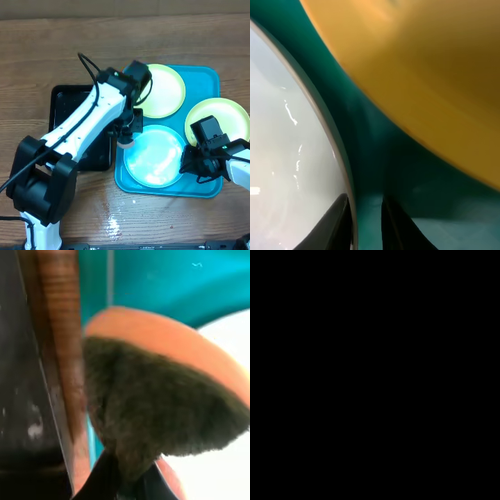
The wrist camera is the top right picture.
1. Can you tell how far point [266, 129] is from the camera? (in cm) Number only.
9.8
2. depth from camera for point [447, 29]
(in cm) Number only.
7.1
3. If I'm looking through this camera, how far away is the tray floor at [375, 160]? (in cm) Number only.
9.1
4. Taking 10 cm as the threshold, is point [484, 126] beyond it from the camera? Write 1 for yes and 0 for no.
0
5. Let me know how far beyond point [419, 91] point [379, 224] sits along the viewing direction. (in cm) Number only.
2.4
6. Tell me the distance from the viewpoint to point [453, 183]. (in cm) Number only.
8.7
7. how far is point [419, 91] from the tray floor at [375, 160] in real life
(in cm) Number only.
3.3
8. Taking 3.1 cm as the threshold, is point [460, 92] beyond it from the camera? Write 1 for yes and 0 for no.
1
